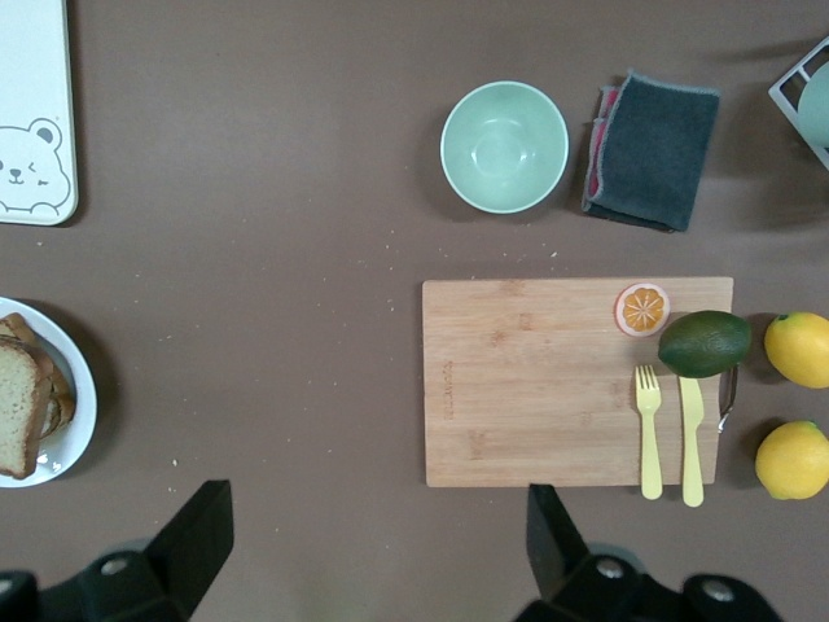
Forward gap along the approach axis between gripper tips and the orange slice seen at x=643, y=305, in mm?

365mm.

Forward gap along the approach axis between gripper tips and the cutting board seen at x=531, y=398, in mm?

381mm.

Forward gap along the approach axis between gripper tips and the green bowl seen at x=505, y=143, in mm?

365mm.

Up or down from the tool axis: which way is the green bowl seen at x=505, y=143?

Up.

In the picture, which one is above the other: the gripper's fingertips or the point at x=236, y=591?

The gripper's fingertips.

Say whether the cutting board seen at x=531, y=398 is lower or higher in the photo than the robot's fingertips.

Higher.

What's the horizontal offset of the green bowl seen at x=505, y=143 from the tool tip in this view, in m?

Right by 0.103m.

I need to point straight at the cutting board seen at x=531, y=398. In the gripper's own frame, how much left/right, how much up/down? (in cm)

Right by 14.0cm; down by 7.9cm.

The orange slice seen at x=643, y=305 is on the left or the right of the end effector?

Right.

